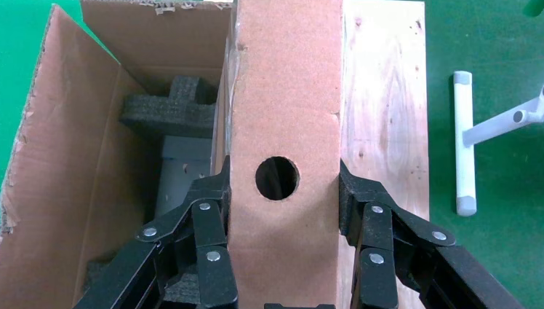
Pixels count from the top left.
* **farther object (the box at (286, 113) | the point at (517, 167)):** The point at (517, 167)
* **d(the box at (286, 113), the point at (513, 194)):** 1371 mm
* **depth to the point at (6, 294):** 310 mm
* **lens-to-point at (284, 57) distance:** 144 mm
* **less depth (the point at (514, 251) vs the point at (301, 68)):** The point at (301, 68)
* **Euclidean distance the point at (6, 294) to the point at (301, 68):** 374 mm
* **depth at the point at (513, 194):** 1175 mm
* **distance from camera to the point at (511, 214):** 1160 mm
